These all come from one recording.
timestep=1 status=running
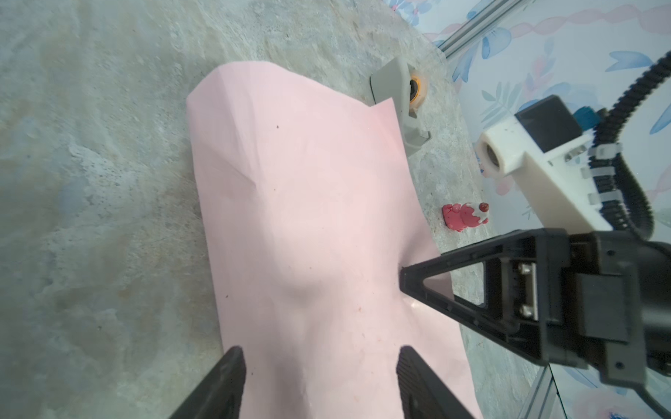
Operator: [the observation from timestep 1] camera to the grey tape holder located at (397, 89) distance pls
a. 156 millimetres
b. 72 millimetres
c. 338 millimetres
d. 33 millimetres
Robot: c.
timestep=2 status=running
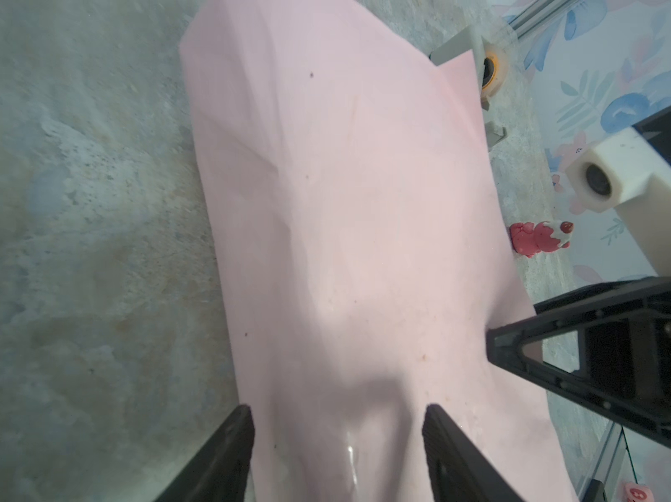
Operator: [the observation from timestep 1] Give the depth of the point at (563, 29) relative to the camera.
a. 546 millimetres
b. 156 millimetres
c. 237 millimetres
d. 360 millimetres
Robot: a.
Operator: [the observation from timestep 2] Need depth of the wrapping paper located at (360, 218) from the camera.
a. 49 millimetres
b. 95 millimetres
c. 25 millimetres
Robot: b.
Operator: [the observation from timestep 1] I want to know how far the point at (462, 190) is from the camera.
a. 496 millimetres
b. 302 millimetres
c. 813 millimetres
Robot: a.
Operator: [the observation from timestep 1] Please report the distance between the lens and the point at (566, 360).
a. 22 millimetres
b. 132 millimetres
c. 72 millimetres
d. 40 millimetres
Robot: b.
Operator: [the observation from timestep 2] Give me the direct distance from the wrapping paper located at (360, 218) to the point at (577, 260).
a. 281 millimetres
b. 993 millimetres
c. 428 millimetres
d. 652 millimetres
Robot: d.
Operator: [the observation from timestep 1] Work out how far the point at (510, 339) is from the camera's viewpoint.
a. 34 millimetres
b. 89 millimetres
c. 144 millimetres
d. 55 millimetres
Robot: c.
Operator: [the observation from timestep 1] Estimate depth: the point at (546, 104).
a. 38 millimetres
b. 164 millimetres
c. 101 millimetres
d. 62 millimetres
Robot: b.
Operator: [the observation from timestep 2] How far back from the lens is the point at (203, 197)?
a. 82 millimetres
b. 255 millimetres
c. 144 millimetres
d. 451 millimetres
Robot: c.
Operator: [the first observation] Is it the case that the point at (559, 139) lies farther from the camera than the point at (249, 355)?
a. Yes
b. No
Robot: a.
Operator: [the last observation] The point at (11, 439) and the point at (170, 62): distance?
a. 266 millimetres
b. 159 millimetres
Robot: b.
